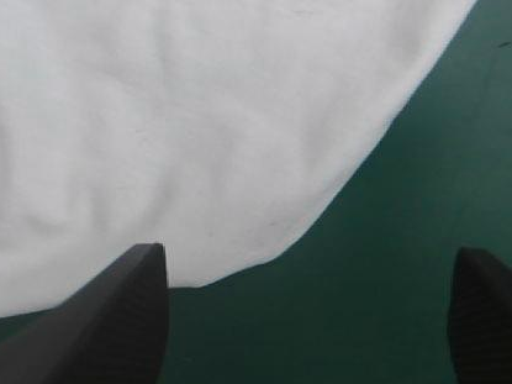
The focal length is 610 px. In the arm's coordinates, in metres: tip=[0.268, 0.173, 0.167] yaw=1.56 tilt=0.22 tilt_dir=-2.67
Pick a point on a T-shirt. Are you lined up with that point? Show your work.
T-shirt: at (157, 47)
Where the gripper would land: (330, 189)
Error right in the image ≈ -0.056 m
Error up in the image ≈ 0.044 m
Image right, in the arm's axes = (cos(yaw), sin(yaw)) = (cos(1.56), sin(1.56)) = (0.011, 1.000)
Image up, in the arm's axes = (-sin(yaw), cos(yaw)) = (-1.000, 0.011)
Move = error right · image right + error up · image up = -0.056 · (0.011, 1.000) + 0.044 · (-1.000, 0.011) = (-0.045, -0.056) m
Goal = tip + move = (0.268, 0.173) + (-0.045, -0.056) = (0.223, 0.117) m
Length of the move = √((-0.045)² + (-0.056)²) = 0.072 m
Lined up (within 0.02 m)? 0.072 ≥ 0.02, so no
